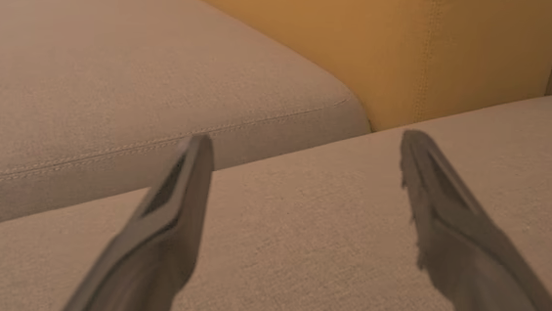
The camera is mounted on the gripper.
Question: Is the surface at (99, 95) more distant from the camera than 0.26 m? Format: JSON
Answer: {"value": true}

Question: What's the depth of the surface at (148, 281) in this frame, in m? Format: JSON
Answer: {"value_m": 0.074}

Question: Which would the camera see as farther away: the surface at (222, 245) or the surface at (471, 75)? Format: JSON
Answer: {"value": "surface at (471, 75)"}

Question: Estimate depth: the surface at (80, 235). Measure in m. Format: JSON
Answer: {"value_m": 0.352}

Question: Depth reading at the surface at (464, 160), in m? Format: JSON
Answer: {"value_m": 0.425}

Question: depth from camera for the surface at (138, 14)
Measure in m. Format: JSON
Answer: {"value_m": 0.960}

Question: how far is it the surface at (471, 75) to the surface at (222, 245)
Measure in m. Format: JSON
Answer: {"value_m": 0.490}

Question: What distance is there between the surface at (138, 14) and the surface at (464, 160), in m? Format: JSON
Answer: {"value_m": 0.757}

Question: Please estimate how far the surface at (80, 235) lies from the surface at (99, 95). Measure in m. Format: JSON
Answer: {"value_m": 0.291}

